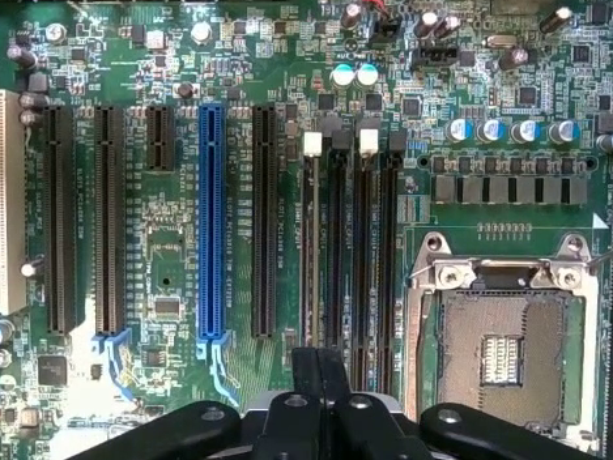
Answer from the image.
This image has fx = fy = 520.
Give the depth of the bare processor socket at (499, 344) relative to the camera. Answer: 0.212 m.
Which of the spot at pixel (438, 116) and the spot at pixel (486, 441) is at the greater distance from the camera? Answer: The spot at pixel (438, 116).
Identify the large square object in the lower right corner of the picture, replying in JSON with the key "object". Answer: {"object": "processor socket"}
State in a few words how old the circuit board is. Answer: Can't tell from the photo.
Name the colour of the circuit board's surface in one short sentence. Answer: The circuit board is green.
